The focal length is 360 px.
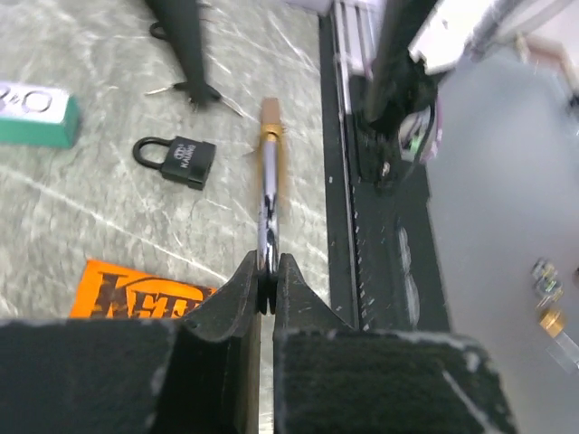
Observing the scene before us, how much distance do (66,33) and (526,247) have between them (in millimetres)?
704

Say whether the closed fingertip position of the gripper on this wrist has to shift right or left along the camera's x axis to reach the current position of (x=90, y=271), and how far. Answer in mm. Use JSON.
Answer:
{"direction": "left", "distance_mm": 177}

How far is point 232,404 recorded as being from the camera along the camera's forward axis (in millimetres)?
63

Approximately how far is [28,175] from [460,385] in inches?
17.43

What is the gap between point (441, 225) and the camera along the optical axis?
19.29 inches

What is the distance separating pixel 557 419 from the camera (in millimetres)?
415

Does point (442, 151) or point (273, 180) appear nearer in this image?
point (273, 180)

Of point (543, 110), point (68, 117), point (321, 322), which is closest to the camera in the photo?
point (321, 322)

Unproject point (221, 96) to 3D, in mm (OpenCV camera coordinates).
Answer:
(-89, -164, 471)

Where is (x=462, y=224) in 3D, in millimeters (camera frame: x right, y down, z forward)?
(249, 8, 502)

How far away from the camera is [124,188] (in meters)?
0.388

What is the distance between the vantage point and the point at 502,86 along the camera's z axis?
2.261ft

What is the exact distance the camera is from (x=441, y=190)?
0.519 m

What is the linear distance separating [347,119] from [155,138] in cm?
27.6

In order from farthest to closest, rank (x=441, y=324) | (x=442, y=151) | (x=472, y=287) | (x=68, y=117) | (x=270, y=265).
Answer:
(x=442, y=151), (x=472, y=287), (x=441, y=324), (x=68, y=117), (x=270, y=265)

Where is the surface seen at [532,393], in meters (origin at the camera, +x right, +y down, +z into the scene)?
(0.293, 0.210, 0.420)

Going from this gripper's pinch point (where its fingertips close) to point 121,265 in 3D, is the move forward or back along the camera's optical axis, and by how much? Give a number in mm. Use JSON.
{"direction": "forward", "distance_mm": 204}

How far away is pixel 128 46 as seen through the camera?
0.472 metres

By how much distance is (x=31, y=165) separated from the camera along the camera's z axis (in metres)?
0.369

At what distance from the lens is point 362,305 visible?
1.344ft

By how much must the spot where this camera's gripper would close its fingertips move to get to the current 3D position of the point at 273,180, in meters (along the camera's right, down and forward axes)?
(0.000, -0.034, 0.001)

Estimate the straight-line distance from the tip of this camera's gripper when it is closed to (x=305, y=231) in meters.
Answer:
0.282

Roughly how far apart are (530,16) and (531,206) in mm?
398

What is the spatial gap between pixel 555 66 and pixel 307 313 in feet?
3.240

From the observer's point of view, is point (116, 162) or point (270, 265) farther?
point (116, 162)

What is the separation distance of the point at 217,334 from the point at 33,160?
0.407 metres

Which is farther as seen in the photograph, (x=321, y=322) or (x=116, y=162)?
(x=116, y=162)
